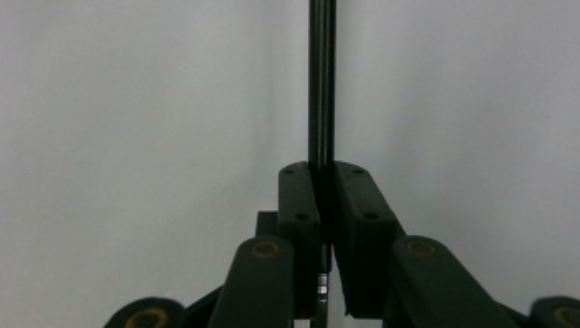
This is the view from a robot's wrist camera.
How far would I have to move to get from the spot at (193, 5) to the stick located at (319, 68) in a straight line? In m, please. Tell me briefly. The straight-line distance between the spot at (193, 5) and the stick located at (319, 68) is 0.061 m.
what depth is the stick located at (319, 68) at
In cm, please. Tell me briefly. In this image, the depth of the stick located at (319, 68) is roughly 8.6 cm.
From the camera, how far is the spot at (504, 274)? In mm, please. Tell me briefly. Measured from the camera, the spot at (504, 274) is 125 mm away.
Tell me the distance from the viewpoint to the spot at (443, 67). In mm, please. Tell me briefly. The camera is separated from the spot at (443, 67) by 122 mm.
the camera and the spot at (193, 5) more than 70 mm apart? Yep
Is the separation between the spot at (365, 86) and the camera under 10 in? Yep
